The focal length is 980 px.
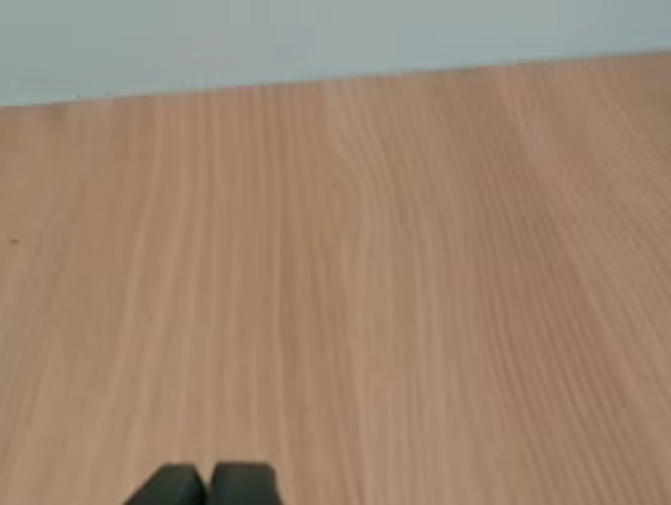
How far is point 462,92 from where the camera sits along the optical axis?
465mm

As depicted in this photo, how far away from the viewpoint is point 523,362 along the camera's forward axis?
0.315 meters

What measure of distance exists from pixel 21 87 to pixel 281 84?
128 mm

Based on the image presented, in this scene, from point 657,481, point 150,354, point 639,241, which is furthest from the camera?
point 639,241

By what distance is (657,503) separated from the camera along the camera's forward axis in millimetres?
268

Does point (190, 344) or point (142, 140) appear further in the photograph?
point (142, 140)

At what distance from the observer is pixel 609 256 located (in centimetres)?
35.7

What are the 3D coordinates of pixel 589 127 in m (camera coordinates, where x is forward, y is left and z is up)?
(0.432, -0.112, 0.055)

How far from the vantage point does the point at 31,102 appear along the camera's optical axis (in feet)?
1.582

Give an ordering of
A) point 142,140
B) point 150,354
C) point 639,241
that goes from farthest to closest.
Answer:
point 142,140
point 639,241
point 150,354

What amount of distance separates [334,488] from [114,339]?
102mm

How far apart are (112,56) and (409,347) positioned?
235 mm

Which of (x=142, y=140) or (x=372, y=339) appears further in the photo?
(x=142, y=140)

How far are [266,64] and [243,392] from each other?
8.54 inches

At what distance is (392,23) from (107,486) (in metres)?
0.275

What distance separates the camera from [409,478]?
27.9cm

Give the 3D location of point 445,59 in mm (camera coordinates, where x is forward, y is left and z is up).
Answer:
(484, -54, 96)

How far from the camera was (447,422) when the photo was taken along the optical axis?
11.63 inches

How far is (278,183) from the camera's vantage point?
41.0cm

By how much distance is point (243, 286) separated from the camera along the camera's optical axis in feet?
1.166

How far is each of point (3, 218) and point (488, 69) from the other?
0.240m

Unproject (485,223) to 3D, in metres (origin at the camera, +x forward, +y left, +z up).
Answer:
(0.378, -0.057, 0.011)

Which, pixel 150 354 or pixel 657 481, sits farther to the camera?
pixel 150 354
